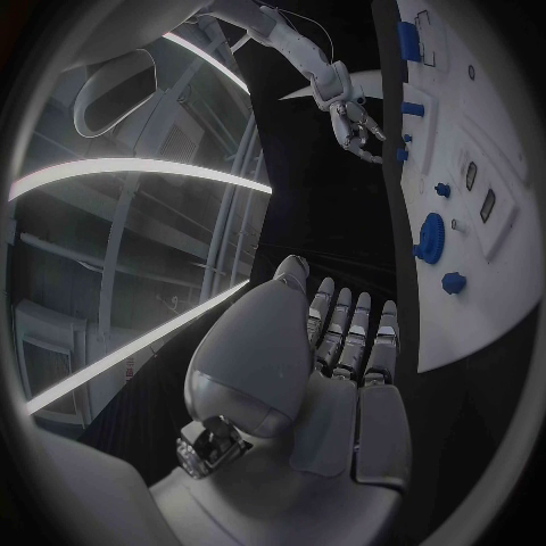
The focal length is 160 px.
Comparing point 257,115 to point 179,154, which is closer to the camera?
point 257,115

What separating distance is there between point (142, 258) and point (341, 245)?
239.2 cm

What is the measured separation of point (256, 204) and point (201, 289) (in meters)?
1.727

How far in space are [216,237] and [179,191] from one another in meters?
0.821

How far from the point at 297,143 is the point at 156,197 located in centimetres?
191.4

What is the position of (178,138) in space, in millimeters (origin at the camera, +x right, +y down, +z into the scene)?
(-1538, -1735, 1753)

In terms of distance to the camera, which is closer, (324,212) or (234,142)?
(324,212)

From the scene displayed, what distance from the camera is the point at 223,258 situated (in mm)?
2308

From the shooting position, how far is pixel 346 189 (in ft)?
4.082

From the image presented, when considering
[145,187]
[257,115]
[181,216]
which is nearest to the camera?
[257,115]

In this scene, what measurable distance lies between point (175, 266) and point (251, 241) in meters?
1.472

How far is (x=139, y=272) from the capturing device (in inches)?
63.38

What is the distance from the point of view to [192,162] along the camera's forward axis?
203.2 cm

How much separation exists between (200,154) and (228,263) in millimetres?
1570

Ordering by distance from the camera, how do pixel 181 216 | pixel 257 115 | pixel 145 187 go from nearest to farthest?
pixel 257 115, pixel 145 187, pixel 181 216

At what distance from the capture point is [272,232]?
1.523m

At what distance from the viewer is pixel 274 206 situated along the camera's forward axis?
1.637 metres

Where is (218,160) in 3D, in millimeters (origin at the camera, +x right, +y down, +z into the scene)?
(-982, -1589, 2265)

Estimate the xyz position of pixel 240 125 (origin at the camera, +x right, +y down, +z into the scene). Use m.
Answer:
(-0.656, -2.235, 2.293)

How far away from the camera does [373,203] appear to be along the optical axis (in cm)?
103.4

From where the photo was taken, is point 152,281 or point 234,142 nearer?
point 152,281

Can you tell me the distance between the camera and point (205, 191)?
2200 mm

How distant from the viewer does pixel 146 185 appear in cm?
150.8
